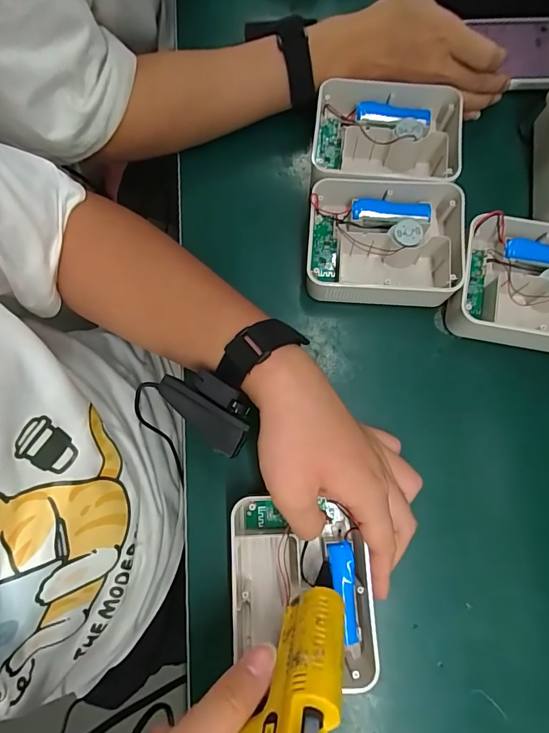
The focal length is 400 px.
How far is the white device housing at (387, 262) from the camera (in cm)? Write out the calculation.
Edge pixels: (307, 242), (464, 242)
True span ≈ 13.8 cm
Apparent span = 464 - 307 = 157 px
Depth = focal length * true span / apparent span = 400 * 13.8 / 157 = 35.2 cm
